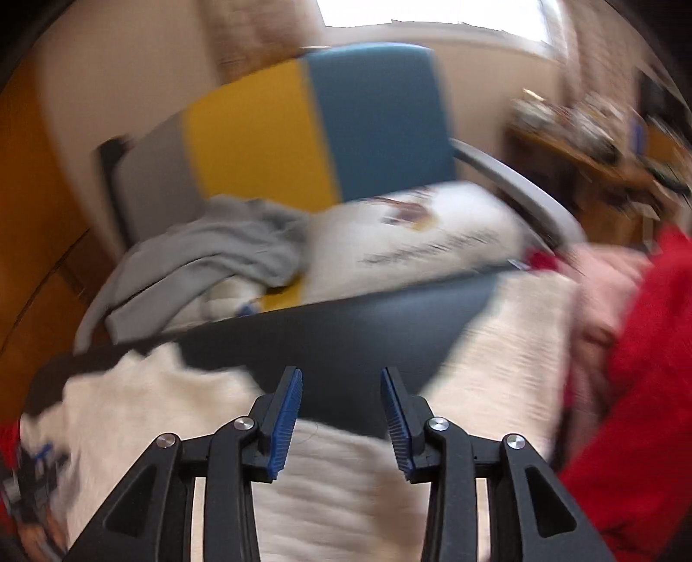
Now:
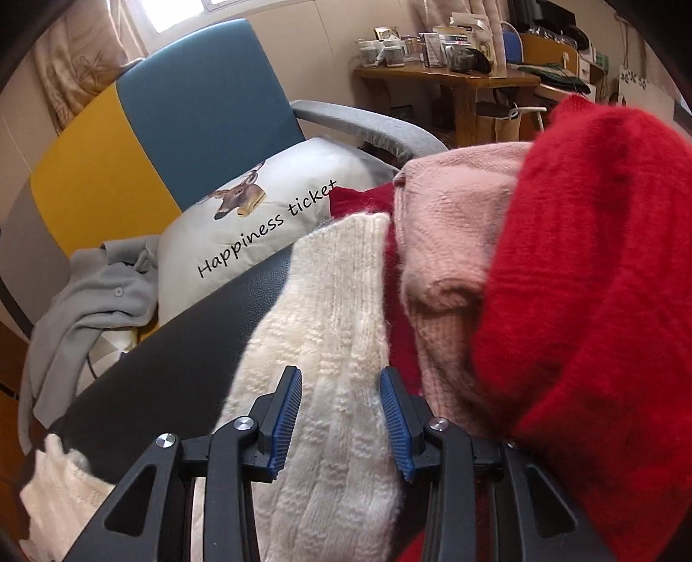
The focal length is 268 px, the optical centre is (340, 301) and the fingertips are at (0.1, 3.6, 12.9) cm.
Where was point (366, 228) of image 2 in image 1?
[560, 285]
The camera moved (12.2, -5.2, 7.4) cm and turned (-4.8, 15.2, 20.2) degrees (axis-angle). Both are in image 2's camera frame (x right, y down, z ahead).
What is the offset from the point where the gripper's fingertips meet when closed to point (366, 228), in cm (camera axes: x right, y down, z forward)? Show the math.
Match in image 1: (560, 285)
Lens distortion: too large to triangulate
Estimated depth ≈ 15.0 cm
Right of the camera ≈ 1.6 cm
Down from the camera ≈ -4.2 cm
From the fingertips = (right, down, depth) - fingertips = (1.6, -4.2, 15.0) - (0.1, 3.6, 12.9) = (1.5, -7.8, 2.1) cm
If I closed now, would that point be between the fingertips? no
